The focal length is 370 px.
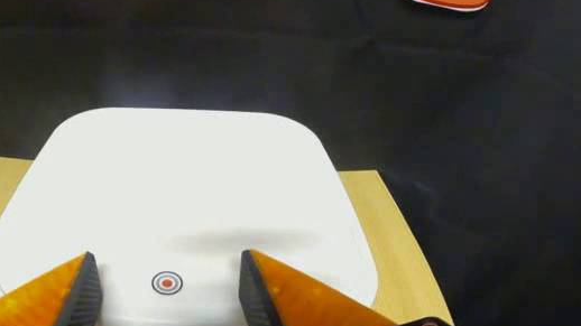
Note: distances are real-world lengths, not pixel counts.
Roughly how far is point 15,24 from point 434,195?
0.760m

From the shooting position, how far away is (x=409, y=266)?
0.527 metres

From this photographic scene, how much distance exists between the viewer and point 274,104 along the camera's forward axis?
46.8cm

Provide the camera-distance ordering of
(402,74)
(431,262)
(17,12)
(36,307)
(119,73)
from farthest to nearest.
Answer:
(431,262) → (402,74) → (119,73) → (17,12) → (36,307)

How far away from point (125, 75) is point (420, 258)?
0.535 metres

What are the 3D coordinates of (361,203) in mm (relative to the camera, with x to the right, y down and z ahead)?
(127, 80, 617)

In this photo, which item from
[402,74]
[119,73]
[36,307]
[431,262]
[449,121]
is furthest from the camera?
[431,262]

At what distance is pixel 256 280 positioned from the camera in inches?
5.21

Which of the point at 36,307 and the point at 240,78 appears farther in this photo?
the point at 240,78

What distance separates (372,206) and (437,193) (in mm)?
165

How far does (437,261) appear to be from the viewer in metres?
0.730

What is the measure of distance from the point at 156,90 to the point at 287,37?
0.573ft

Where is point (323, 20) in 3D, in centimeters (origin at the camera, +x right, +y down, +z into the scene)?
(4.6, -17.5, 37.4)

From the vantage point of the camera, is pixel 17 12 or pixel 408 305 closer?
pixel 17 12

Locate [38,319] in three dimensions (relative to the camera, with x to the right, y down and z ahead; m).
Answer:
(-0.070, 0.061, 0.082)

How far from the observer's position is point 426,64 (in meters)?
0.455

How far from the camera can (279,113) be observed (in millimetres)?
485

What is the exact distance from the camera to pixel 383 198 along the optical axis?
63.7cm

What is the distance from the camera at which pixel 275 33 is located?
37.5 cm

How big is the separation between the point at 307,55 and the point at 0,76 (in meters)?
0.398

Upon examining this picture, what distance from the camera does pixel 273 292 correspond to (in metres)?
0.124

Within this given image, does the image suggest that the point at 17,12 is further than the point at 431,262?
No

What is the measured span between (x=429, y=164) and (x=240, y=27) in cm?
45.8
